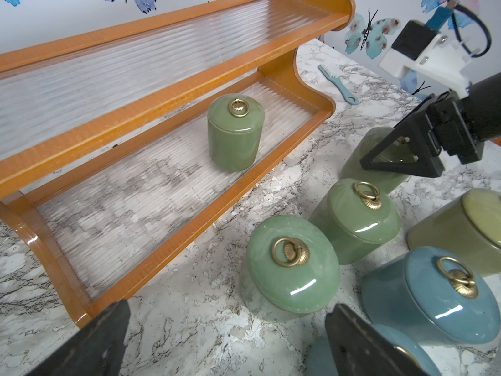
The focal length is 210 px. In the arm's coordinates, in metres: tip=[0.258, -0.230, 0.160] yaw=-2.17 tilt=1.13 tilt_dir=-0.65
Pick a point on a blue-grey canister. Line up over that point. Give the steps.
Blue-grey canister: pixel (424, 295)
Going straight down, the gripper lands at: (213, 340)
Gap right in the picture ≈ 0.176 m
Gap up in the picture ≈ 0.024 m
Picture right, in the arm's axes = (cos(yaw), sin(yaw)) = (cos(-2.17), sin(-2.17)) = (-0.564, -0.826)
Picture up, in the arm's axes = (-sin(yaw), cos(yaw)) = (0.826, -0.564)
Move = gap right × picture right + gap up × picture up = 0.176 × (-0.564, -0.826) + 0.024 × (0.826, -0.564) = (-0.079, -0.159) m
New position = tip + move = (0.258, -0.230) + (-0.079, -0.159) = (0.179, -0.389) m
Length of the move = √((-0.079)² + (-0.159)²) = 0.178 m
Already lined up (within 0.02 m)? 0.178 ≥ 0.02, so no
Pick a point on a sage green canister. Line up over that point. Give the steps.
Sage green canister: pixel (474, 220)
Going straight down, the gripper lands at: (213, 340)
Gap right in the picture ≈ 0.261 m
Gap up in the picture ≈ 0.090 m
Picture right, in the arm's axes = (cos(yaw), sin(yaw)) = (cos(-2.17), sin(-2.17)) = (-0.564, -0.826)
Picture up, in the arm's axes = (-sin(yaw), cos(yaw)) = (0.826, -0.564)
Move = gap right × picture right + gap up × picture up = 0.261 × (-0.564, -0.826) + 0.090 × (0.826, -0.564) = (-0.073, -0.266) m
New position = tip + move = (0.258, -0.230) + (-0.073, -0.266) = (0.185, -0.496) m
Length of the move = √((-0.073)² + (-0.266)²) = 0.276 m
Already lined up (within 0.02 m)? 0.276 ≥ 0.02, so no
